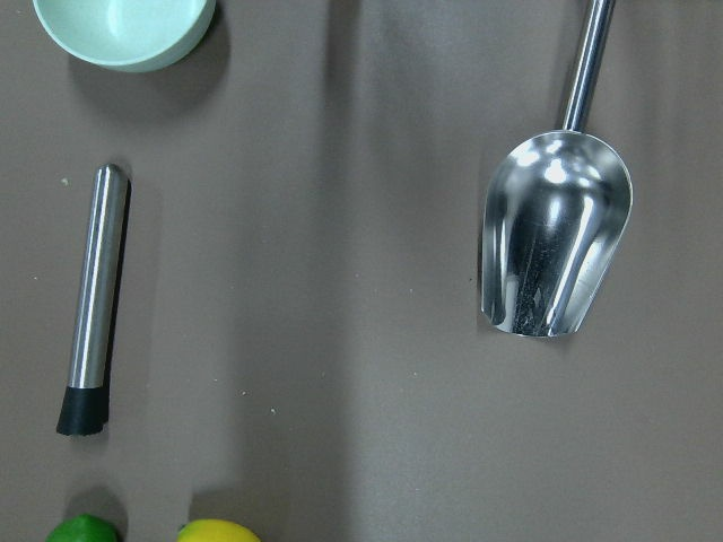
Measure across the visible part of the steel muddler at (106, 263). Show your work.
True span ≈ 20.4 cm
Edge pixels: (80, 435), (121, 169)
Span in pixels = √((121 - 80)² + (435 - 169)²) = 269 px
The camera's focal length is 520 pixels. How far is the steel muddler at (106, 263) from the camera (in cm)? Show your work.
Distance from the camera = focal length × true span / span in pixels = 520 × 20.4 / 269 = 39.4 cm
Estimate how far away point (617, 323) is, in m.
0.39
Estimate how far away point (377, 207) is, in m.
0.40
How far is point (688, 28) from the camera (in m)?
0.39
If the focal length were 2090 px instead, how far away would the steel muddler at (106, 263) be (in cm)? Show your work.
Distance from the camera = focal length × true span / span in pixels = 2090 × 20.4 / 269 = 158.5 cm
